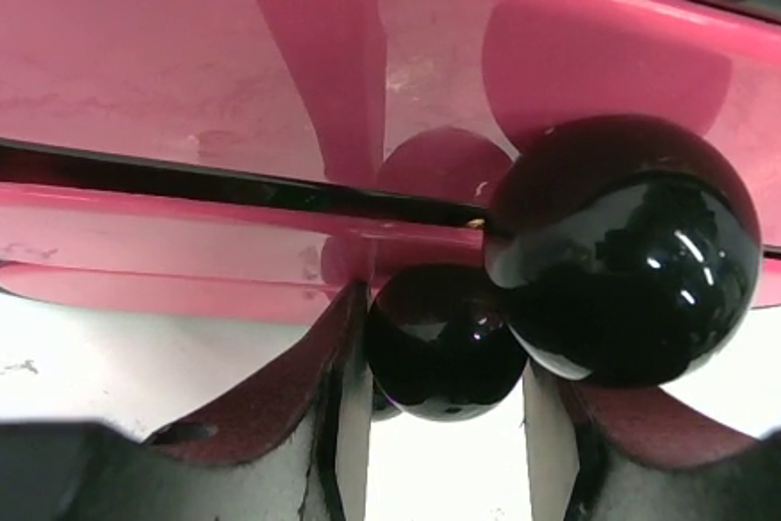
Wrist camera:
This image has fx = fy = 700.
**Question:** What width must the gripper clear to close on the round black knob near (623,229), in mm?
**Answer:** 30

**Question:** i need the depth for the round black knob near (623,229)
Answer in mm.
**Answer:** 71

